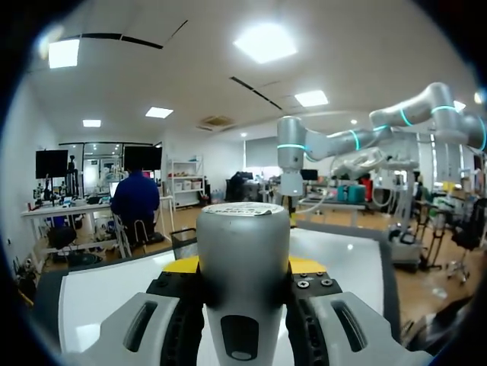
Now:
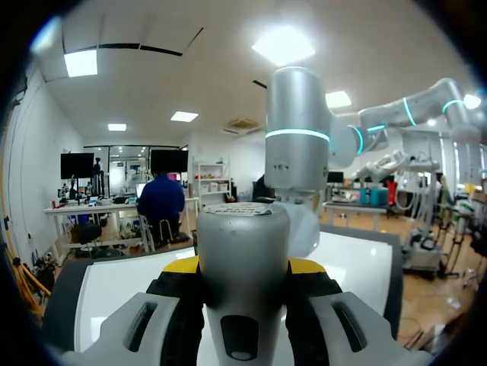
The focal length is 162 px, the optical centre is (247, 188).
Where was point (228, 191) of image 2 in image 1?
[202, 189]
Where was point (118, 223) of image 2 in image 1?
[93, 225]
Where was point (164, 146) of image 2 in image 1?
[138, 143]
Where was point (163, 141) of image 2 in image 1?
[136, 138]
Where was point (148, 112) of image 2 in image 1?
[124, 107]
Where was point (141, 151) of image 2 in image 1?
[115, 148]
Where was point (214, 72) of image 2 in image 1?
[192, 67]
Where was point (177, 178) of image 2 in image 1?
[151, 176]
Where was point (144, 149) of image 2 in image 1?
[117, 146]
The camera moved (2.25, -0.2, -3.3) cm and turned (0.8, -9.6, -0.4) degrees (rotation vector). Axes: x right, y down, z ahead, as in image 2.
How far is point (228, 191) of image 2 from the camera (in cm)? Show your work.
Match in image 1: (202, 189)
Lens distortion: small
Without the rotation = (202, 189) rotated by (-0.8, 9.6, 0.4) degrees = (230, 191)
Disparity in x = 230 - 228 = 2 px, too small to triangulate
Depth ≈ 540.2 cm
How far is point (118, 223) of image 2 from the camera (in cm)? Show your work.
Match in image 1: (93, 225)
Lens distortion: too large to triangulate
Depth ≈ 255.7 cm
